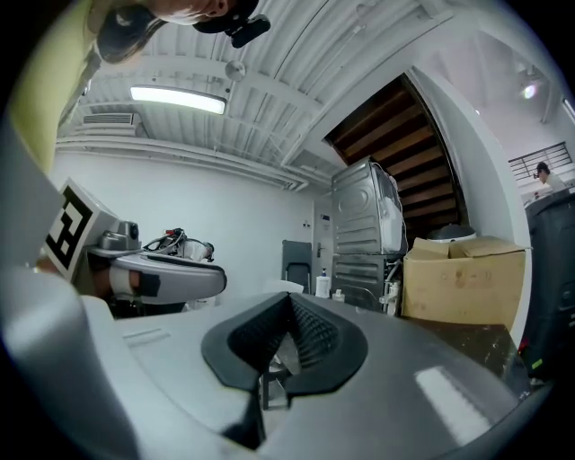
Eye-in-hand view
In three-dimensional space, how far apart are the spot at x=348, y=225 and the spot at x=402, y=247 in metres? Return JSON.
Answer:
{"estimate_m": 0.50}
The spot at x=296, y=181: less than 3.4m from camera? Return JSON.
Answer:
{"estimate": true}
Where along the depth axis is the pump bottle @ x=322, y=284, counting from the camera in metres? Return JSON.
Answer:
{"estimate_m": 0.83}
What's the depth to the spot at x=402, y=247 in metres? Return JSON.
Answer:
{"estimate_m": 0.93}
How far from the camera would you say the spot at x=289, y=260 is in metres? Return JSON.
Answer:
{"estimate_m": 2.35}
